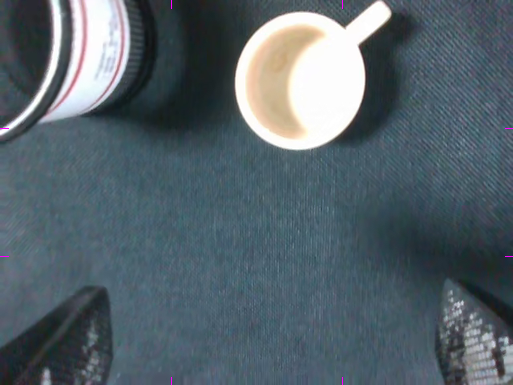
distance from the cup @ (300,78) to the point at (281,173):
5.0 centimetres
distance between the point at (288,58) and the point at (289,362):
17.2 centimetres
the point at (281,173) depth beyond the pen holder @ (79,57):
8.2 centimetres
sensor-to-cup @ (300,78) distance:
24.5 centimetres
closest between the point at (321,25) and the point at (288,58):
The point at (321,25)
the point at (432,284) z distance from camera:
26.7 centimetres
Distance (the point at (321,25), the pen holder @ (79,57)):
9.7 centimetres
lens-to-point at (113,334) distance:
11.1 centimetres
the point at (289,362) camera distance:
28.8 centimetres
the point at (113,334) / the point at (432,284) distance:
20.2 centimetres
